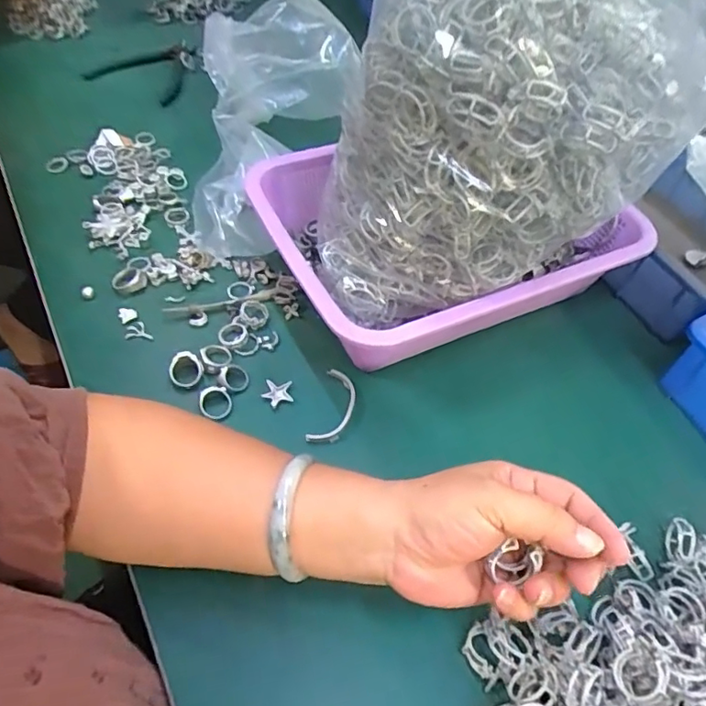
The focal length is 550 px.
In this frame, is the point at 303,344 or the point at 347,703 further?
the point at 303,344

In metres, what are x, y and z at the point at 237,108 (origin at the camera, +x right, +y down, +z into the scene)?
(-0.120, -0.252, 0.571)

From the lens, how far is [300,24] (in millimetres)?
594

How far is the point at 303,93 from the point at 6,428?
0.47m

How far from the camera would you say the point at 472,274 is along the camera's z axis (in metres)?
0.37

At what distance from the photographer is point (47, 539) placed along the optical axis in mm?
264

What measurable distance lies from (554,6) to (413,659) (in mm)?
358

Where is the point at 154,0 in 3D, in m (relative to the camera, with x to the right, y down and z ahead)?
(-0.269, -0.479, 0.751)

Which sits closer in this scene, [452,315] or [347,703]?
[347,703]

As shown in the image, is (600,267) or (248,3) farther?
(248,3)

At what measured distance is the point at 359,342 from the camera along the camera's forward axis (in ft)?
1.19

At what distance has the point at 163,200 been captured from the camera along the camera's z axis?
533mm

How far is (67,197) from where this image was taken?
1.719 feet

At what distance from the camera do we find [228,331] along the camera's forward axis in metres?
0.45

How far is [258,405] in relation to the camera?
0.41m

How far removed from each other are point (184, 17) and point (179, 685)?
2.519ft

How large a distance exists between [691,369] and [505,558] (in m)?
0.24

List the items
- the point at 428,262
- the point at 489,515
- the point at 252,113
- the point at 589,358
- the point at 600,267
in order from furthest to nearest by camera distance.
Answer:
the point at 252,113 > the point at 589,358 > the point at 600,267 > the point at 428,262 > the point at 489,515

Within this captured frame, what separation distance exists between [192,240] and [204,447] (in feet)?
0.85

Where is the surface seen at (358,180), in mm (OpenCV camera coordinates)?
(4, -119, 382)

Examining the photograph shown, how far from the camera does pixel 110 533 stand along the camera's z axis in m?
0.31

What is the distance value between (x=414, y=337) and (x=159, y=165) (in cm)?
35.5

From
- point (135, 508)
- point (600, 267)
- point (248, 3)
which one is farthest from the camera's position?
point (248, 3)
